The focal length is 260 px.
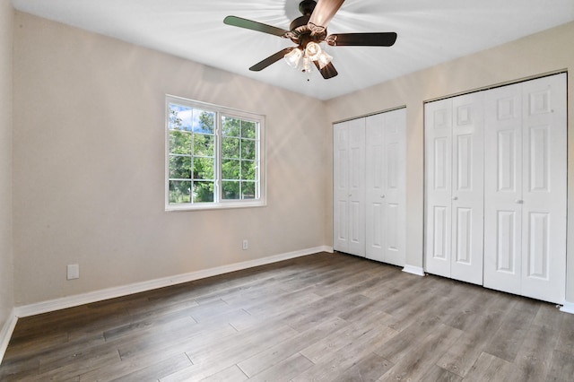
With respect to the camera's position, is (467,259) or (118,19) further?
(467,259)

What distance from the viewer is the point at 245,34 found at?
102 inches

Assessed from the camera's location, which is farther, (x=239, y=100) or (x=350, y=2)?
(x=239, y=100)

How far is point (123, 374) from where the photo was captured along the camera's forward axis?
157 centimetres

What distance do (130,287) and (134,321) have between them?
68 centimetres

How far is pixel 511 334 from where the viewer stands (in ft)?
6.57

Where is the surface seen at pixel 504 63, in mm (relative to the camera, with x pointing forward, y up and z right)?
(2740, 1326, 2256)

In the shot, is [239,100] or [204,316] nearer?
[204,316]

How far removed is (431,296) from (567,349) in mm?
997

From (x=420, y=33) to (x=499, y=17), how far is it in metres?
0.62

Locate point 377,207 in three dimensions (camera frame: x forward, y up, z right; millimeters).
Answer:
(3924, -246, 1339)

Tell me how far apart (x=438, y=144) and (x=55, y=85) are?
4.07m

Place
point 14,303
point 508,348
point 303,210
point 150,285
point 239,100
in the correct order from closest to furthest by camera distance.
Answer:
point 508,348 → point 14,303 → point 150,285 → point 239,100 → point 303,210

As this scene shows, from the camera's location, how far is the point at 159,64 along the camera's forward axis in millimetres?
2934

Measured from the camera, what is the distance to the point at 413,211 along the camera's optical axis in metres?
3.47

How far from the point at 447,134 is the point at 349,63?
57.8 inches

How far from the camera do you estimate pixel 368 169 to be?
4027 mm

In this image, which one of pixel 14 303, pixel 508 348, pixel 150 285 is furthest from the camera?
pixel 150 285

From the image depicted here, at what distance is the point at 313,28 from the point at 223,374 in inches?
92.0

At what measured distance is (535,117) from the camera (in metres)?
2.58

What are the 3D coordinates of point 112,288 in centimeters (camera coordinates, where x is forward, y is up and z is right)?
(265, -98, -175)

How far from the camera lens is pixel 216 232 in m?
3.38

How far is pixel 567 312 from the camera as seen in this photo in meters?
2.35
